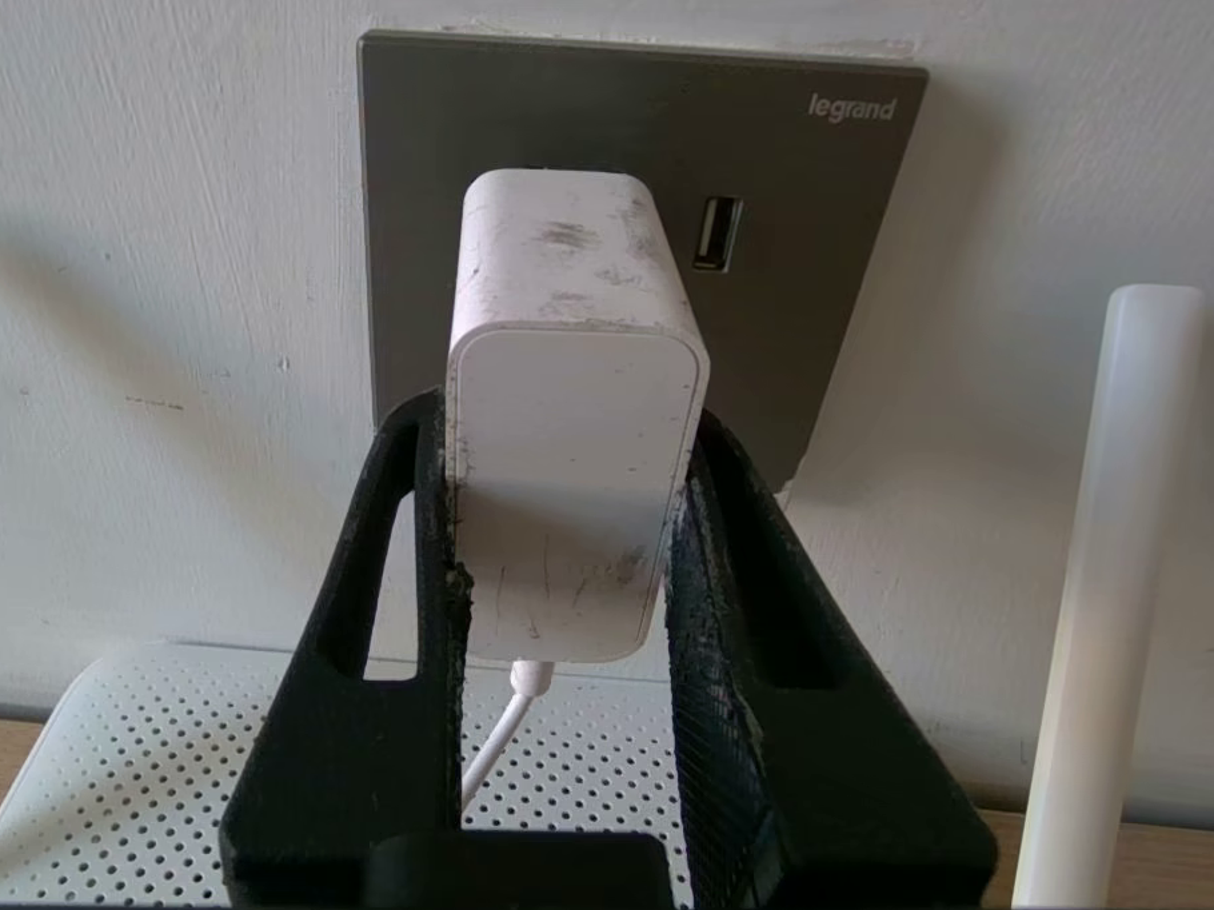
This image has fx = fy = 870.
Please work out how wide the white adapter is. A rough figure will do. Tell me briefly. Best guess: 3 cm.
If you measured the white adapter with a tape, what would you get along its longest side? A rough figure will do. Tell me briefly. My estimate is 7 cm.
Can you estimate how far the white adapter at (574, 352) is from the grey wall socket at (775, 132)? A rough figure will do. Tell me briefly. Close to 6 cm.
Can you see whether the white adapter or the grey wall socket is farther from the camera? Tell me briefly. The grey wall socket, I'd say.
